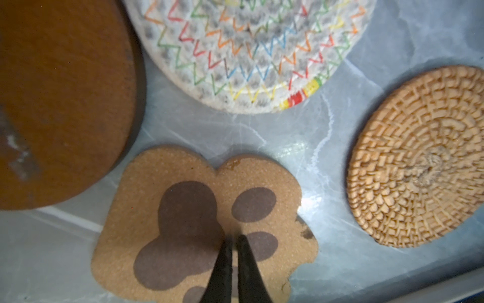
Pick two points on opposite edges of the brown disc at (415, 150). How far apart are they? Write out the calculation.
Real span ≈ 10.5 cm
Opposite edges: (415, 78), (415, 246)
Apparent span = 246 − 78 = 168 px
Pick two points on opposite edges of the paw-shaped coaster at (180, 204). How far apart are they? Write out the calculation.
Real span ≈ 11.7 cm
Opposite edges: (107, 218), (316, 241)
Apparent span = √((316 − 107)² + (241 − 218)²) = 210 px
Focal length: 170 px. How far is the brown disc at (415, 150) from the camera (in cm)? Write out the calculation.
Depth = focal length × real span / apparent span = 170 × 10.5 / 168 = 10.6 cm
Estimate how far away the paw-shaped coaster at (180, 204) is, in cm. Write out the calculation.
Depth = focal length × real span / apparent span = 170 × 11.7 / 210 = 9.5 cm
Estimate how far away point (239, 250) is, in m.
0.08
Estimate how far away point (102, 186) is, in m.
0.09
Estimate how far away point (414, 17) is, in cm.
8.5
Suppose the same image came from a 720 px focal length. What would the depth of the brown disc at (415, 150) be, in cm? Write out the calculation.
Depth = focal length × real span / apparent span = 720 × 10.5 / 168 = 45.0 cm
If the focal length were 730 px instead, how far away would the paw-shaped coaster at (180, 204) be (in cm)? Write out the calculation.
Depth = focal length × real span / apparent span = 730 × 11.7 / 210 = 40.7 cm
